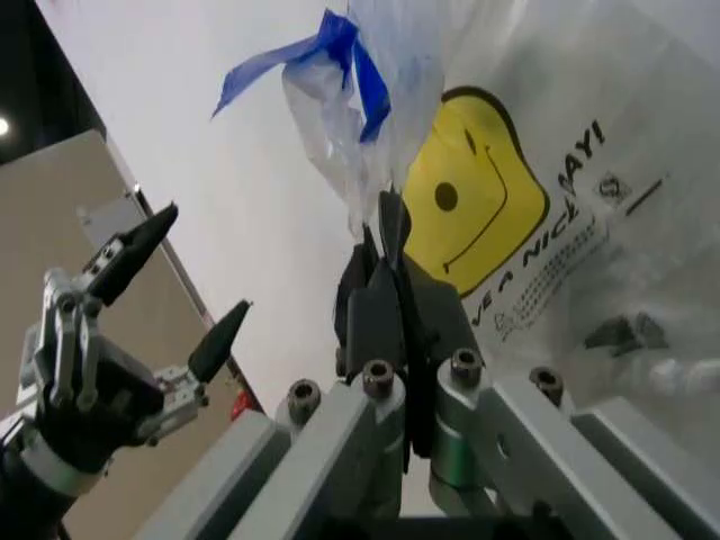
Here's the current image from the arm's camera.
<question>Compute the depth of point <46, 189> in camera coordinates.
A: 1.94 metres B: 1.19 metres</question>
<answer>A</answer>
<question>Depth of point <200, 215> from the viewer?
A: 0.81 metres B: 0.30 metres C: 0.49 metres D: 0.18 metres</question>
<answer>A</answer>
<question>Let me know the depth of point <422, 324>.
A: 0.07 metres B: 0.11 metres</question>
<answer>B</answer>
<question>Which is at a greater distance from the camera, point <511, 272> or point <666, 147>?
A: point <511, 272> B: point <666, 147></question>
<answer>A</answer>
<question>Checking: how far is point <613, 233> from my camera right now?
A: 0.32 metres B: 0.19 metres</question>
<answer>A</answer>
